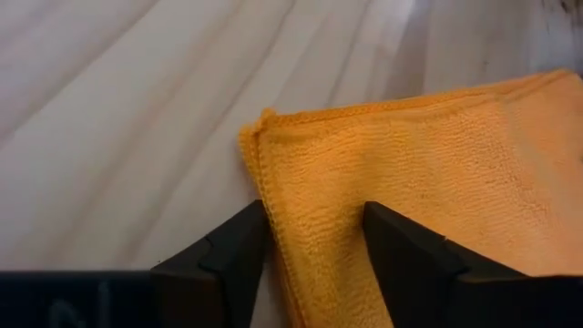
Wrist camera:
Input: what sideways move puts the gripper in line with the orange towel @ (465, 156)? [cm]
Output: 6.9 to the right
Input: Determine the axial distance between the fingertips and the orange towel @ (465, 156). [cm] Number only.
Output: 3.3
